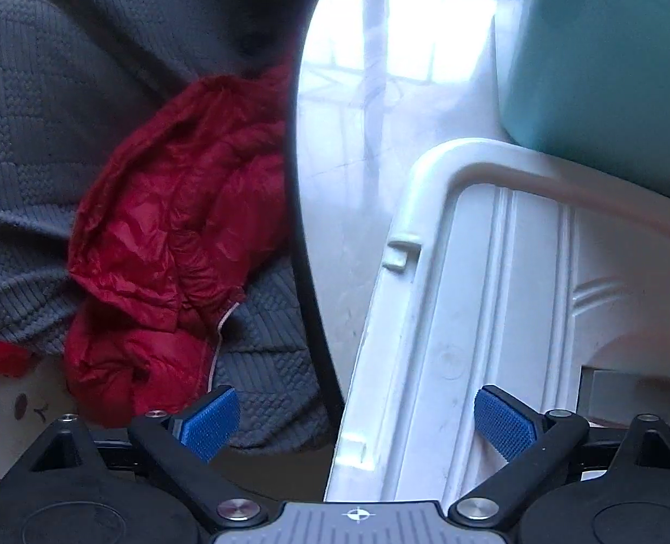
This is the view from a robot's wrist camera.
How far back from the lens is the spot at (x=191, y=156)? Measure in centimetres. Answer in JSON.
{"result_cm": 52.9}
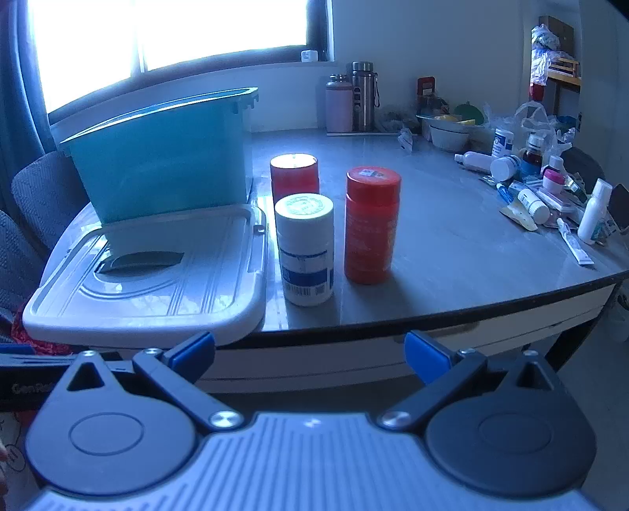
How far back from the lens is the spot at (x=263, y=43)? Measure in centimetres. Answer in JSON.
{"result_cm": 88.0}
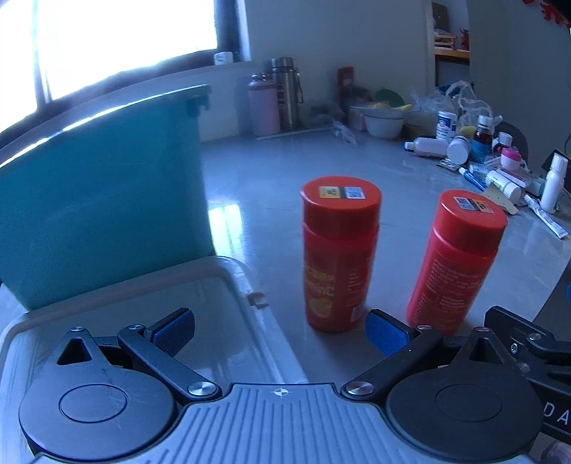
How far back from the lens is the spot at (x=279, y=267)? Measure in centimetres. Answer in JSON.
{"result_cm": 27.2}
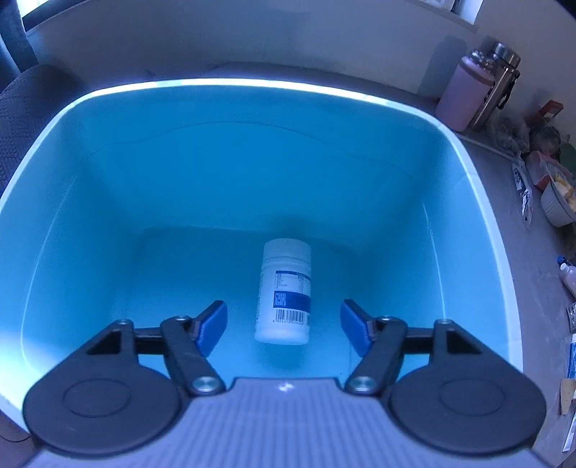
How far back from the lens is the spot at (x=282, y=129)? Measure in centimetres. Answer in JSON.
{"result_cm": 18.6}
